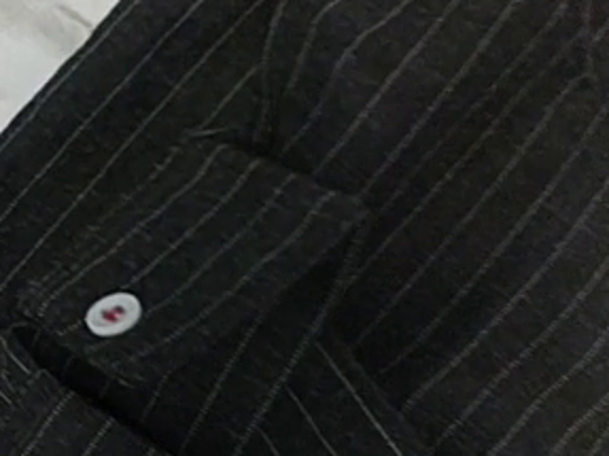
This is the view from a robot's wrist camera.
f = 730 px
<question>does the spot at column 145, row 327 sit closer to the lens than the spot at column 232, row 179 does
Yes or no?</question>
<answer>Yes</answer>
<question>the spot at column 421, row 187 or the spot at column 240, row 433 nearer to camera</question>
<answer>spot at column 240, row 433</answer>
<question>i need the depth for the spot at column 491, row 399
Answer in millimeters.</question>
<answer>175</answer>
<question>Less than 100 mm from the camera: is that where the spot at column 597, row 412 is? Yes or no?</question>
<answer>No</answer>
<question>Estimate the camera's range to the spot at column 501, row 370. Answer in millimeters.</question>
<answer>176</answer>
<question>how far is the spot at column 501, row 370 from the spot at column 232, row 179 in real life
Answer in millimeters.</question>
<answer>81</answer>
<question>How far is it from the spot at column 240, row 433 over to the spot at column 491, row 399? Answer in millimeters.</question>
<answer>63</answer>
